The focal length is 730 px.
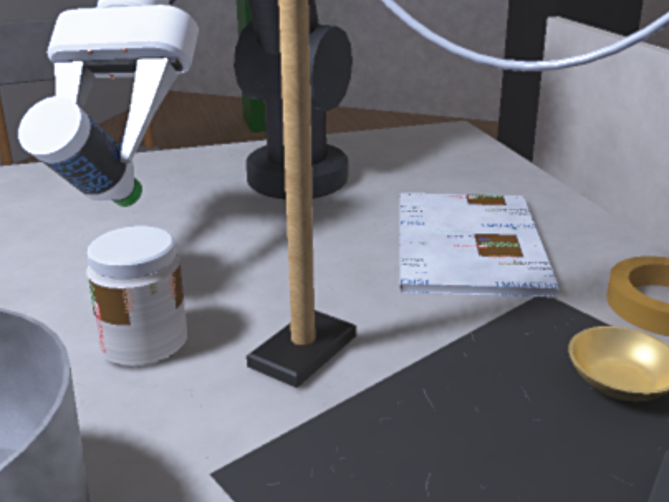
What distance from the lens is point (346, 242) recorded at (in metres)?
0.811

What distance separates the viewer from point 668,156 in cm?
96.3

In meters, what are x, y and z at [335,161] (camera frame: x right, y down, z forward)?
(0.002, -0.116, 0.938)

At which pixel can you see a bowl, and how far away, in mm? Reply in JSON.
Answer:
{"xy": [626, 363], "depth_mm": 601}

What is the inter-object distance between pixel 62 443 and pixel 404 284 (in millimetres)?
378

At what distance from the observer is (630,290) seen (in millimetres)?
666

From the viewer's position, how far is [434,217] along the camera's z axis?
33.09 inches

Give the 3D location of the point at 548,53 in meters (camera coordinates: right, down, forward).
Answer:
(0.362, -0.332, 1.194)

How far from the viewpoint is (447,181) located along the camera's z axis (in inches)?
38.11

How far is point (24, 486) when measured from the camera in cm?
37.4

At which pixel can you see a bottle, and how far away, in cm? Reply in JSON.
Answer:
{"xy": [78, 151], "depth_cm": 59.2}

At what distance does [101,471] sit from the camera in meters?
0.515

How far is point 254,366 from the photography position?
0.605m
